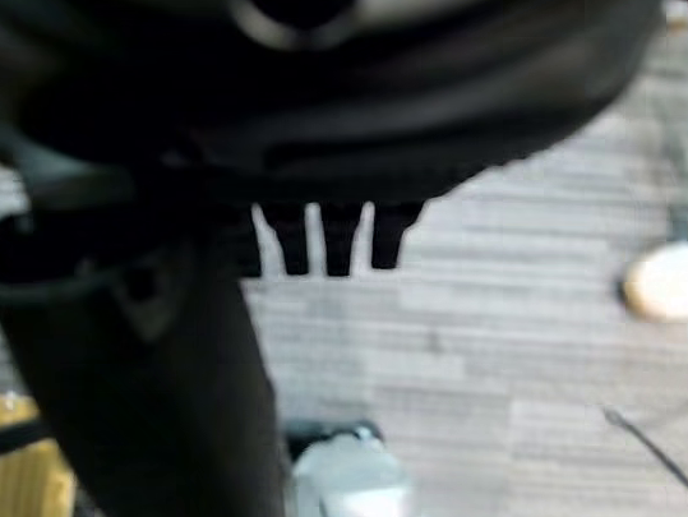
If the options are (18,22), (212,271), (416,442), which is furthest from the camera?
(416,442)

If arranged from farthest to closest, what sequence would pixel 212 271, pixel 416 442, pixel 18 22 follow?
pixel 416 442 → pixel 212 271 → pixel 18 22

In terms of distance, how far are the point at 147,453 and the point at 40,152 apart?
0.049m

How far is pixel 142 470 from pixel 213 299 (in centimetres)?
3.1

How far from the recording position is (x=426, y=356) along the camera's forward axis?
2.031ft

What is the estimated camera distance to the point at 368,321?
62.6 cm

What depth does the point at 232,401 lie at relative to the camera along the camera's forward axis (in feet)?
0.230

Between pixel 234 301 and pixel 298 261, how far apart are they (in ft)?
0.252

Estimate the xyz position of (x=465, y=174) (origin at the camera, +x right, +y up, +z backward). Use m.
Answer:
(0.020, 0.014, -0.065)

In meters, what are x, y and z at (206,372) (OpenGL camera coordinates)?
(-0.024, -0.020, -0.065)

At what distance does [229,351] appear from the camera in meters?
0.069

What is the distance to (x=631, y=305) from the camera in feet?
2.061

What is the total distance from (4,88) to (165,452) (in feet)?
0.185

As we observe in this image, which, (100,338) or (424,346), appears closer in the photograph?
(100,338)

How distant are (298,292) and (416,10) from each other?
59.9 centimetres

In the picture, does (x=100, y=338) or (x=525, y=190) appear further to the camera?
(x=525, y=190)

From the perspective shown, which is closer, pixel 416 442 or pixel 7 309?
pixel 7 309

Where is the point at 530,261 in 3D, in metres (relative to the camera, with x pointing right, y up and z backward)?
(0.314, -0.005, -0.650)

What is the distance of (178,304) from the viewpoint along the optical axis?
59 millimetres

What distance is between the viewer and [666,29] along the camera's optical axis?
0.720m

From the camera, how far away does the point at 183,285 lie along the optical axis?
0.061 meters

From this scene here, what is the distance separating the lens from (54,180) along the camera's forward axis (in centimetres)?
5.5
